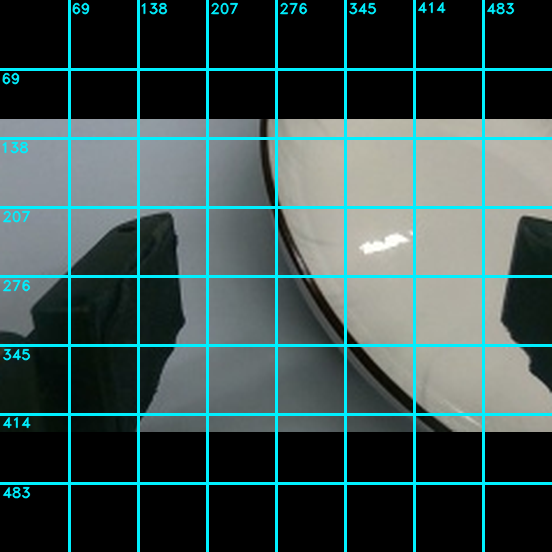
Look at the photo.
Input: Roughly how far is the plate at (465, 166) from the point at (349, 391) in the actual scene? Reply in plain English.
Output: Straight-line distance, the plate at (465, 166) to the point at (349, 391): 11.6cm.
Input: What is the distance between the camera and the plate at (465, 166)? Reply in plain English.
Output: From where the picture was taken, the plate at (465, 166) is about 20.3cm away.
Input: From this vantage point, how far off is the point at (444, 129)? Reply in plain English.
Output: The point at (444, 129) is at a depth of 20.8cm.
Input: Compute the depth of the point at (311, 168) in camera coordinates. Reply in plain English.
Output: Along the camera's viewing axis, the point at (311, 168) is 17.2cm out.
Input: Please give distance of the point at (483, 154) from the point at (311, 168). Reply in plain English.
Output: In the real scene, the point at (483, 154) and the point at (311, 168) are separated by 8.8cm, point to point.
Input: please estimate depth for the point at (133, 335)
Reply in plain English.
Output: Relative to the camera, the point at (133, 335) sits at a depth of 8.0cm.
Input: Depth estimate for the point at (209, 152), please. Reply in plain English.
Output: The distance from the camera to the point at (209, 152) comes out to 16.7cm.
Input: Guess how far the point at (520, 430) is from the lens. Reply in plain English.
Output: Relative to the camera, the point at (520, 430) sits at a depth of 14.6cm.
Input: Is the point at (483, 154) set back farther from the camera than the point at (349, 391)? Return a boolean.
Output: True
